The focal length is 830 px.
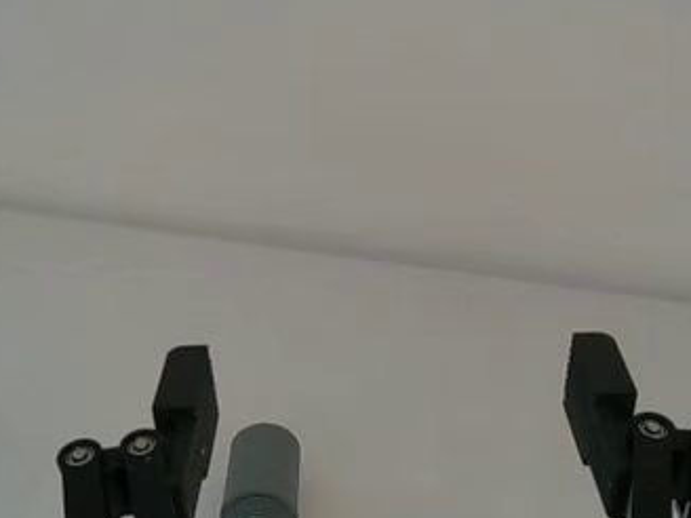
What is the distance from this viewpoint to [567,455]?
0.376 metres

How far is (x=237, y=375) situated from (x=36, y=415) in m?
0.095

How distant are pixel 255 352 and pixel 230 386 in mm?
28

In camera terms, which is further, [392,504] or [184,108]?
[184,108]

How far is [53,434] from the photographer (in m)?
0.379

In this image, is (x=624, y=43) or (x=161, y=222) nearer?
(x=624, y=43)

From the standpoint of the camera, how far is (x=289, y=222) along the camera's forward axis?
0.517 m

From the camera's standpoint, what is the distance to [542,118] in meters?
0.443

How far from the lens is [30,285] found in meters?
0.475

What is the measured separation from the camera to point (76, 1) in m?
0.478

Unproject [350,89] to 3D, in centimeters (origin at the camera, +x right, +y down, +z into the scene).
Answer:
(0.3, -9.4, 46.1)

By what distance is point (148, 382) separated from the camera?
41.1 cm

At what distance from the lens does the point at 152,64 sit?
48.7 centimetres

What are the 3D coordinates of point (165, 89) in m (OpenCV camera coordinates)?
(-0.107, -0.101, 0.494)

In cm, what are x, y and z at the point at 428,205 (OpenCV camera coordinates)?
(4.9, -3.2, 48.7)

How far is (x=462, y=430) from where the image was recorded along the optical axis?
1.274ft

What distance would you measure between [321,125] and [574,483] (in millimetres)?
240

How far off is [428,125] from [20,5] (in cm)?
25.1

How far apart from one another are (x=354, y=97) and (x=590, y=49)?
129 millimetres

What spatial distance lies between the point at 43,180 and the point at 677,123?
1.282ft

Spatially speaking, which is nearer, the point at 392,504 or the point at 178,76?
the point at 392,504
